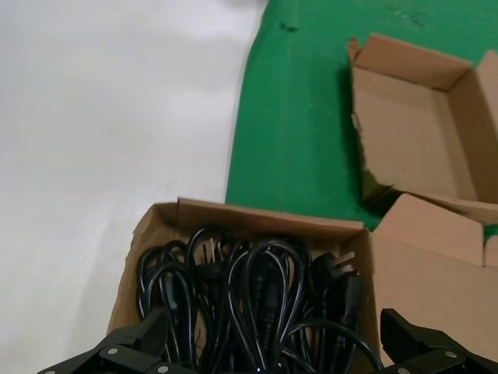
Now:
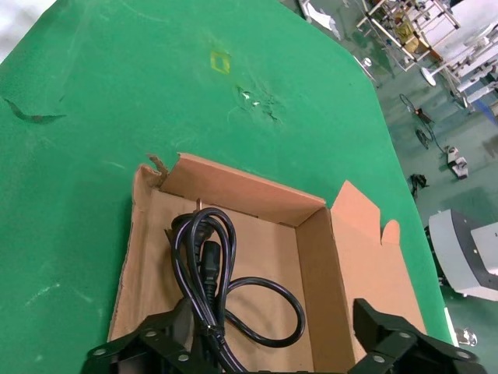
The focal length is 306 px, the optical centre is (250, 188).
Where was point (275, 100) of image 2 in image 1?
[420, 12]
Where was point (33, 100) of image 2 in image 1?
[288, 20]
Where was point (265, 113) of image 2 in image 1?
[412, 22]
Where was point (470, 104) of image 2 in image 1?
out of view
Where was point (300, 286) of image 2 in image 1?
[454, 126]
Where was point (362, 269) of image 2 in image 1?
out of view
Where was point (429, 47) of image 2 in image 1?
out of view
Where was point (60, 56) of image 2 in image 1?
out of view
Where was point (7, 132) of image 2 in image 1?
[280, 37]
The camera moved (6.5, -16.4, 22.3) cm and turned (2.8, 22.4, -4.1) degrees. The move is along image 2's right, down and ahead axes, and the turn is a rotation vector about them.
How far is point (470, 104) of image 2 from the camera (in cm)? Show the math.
In image 1: out of view, so can't triangulate
Depth by eye ≈ 496.4 cm
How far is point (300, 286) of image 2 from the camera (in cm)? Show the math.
In image 1: (454, 126)
Lens distortion: small
Corrected for the turn = (454, 126) rotated by (-2.8, -22.4, 4.1) degrees = (313, 158)
Parallax in y = 158 − 286 = -128 px
Pixels from centre = 158 − 188 = -30 px
Depth = (focal length × move down − pixels from centre × move ahead) / parallax = (306 × (-16.4) − (-30) × 22.3) / (-128) = (-5018.4 − (-669)) / (-128) = -4349.4 / (-128) = 34.0 cm
